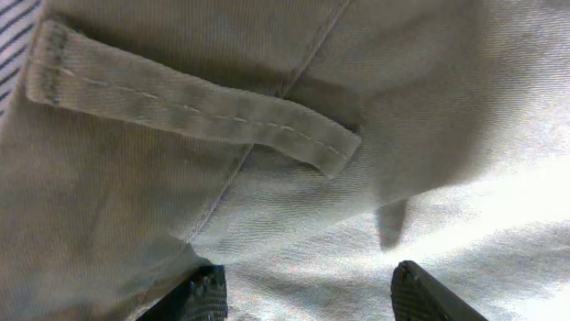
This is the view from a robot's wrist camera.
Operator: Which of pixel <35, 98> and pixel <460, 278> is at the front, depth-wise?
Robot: pixel <35, 98>
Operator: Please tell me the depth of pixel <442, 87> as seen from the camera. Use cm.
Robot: 8.7 cm
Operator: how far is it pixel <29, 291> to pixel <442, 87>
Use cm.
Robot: 10.6 cm
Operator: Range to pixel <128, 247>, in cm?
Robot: 8.2 cm
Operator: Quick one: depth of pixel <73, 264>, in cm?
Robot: 8.0 cm
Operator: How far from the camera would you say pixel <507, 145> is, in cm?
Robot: 9.7 cm
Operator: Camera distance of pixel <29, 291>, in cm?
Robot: 8.1 cm
